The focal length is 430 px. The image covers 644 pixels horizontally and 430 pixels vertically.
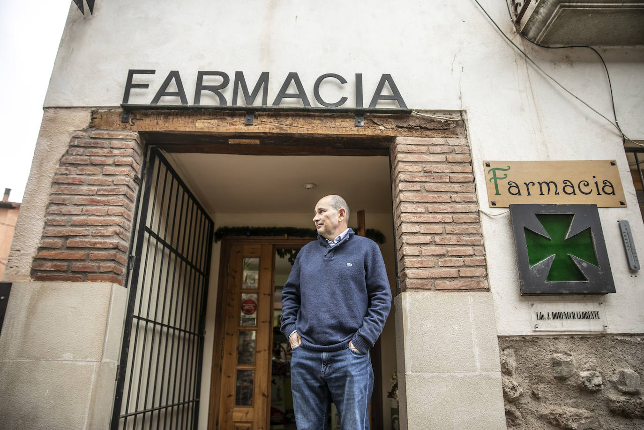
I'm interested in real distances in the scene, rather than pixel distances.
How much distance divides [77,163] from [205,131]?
953 millimetres

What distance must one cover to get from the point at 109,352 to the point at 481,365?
241 centimetres

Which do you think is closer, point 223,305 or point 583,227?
point 583,227

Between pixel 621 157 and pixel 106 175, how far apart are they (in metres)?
3.84

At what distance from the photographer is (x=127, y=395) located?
3246 millimetres

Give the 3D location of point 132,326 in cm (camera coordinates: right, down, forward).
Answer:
(-148, 87, 335)

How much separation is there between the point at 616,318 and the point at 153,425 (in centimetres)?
370

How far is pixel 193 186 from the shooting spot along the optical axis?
481 cm

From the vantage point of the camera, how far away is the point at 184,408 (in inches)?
177

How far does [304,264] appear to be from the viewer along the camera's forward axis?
276 centimetres

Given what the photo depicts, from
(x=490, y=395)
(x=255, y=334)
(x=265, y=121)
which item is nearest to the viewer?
(x=490, y=395)

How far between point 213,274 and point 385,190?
2.39 meters

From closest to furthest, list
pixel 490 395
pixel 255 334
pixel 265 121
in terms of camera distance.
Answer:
pixel 490 395
pixel 265 121
pixel 255 334

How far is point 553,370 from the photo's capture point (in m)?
2.80

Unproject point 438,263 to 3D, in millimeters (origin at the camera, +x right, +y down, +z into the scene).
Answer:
(804, 333, 2943)

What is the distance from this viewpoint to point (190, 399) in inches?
183

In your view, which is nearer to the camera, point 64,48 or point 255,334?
point 64,48

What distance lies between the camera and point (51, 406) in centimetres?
261

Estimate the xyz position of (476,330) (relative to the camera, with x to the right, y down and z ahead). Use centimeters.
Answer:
(101, 75, 281)

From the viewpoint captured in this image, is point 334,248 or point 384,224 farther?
point 384,224

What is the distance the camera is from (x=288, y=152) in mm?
3592

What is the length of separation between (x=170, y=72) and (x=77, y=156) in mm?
946

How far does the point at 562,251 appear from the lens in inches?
117
